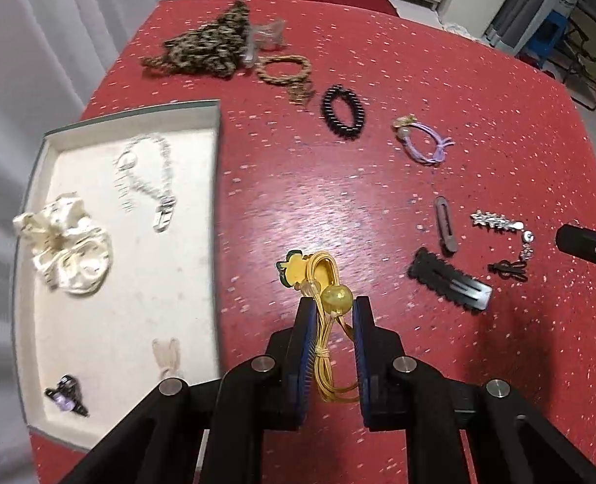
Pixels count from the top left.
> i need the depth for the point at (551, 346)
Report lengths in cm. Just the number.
22.3
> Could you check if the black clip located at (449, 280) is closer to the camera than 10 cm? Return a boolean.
False
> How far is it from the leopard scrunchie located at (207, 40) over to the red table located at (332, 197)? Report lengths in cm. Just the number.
22.8
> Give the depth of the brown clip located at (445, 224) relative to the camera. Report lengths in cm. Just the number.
25.0
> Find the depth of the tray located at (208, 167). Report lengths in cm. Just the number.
25.4
